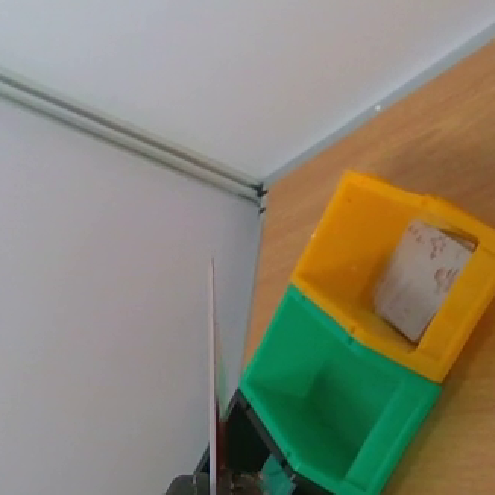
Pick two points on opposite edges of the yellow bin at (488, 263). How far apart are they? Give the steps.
True size ≈ 12.2 cm
Edges: (364, 343), (440, 199)
Size in pixels = √((440 - 364)² + (343 - 199)²) = 163 px
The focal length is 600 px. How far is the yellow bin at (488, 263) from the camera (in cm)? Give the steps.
Distance from the camera = focal length × true size / size in pixels = 600 × 12.2 / 163 = 44.9 cm
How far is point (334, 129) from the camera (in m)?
0.765
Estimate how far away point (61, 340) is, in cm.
75.0
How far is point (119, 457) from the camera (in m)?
0.755
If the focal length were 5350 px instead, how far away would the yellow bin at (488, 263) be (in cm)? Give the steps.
Distance from the camera = focal length × true size / size in pixels = 5350 × 12.2 / 163 = 400.4 cm
